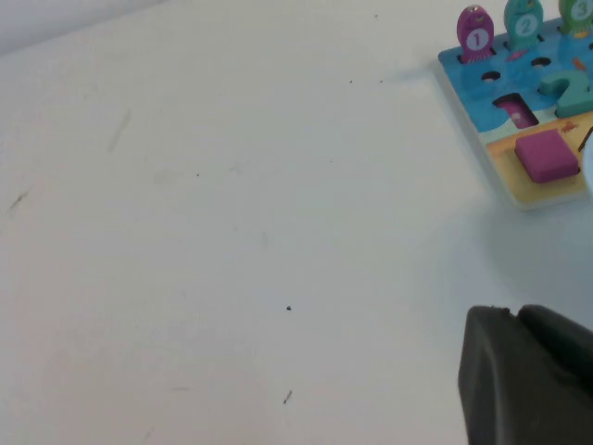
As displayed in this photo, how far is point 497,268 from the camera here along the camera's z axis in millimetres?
273

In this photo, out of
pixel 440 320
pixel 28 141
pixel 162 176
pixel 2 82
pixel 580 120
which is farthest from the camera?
pixel 2 82

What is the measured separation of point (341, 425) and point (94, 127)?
38.1cm

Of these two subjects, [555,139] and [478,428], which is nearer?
[478,428]

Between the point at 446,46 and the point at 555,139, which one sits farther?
the point at 446,46

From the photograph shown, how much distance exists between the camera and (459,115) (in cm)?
36.4

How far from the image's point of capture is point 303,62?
48.6 cm

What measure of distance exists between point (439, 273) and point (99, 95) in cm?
41.6

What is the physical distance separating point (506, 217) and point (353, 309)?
0.311ft

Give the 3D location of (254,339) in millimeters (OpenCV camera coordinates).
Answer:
(-22, 56, 282)

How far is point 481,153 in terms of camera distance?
334mm

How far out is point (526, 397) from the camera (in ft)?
0.253

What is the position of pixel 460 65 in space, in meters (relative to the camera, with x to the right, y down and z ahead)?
(0.115, -0.116, 0.403)

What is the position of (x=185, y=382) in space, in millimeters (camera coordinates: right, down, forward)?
(-55, 75, 275)

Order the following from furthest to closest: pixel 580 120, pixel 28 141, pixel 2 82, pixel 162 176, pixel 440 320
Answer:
pixel 2 82
pixel 28 141
pixel 162 176
pixel 580 120
pixel 440 320

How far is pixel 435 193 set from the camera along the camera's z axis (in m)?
0.319

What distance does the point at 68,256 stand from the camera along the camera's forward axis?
14.81 inches

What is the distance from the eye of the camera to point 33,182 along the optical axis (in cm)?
46.7

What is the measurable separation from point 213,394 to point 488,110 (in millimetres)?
238

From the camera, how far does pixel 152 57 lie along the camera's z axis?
594 millimetres

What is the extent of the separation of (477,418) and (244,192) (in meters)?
0.279

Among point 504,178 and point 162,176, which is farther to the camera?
point 162,176

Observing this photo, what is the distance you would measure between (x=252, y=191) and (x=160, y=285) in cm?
8.5
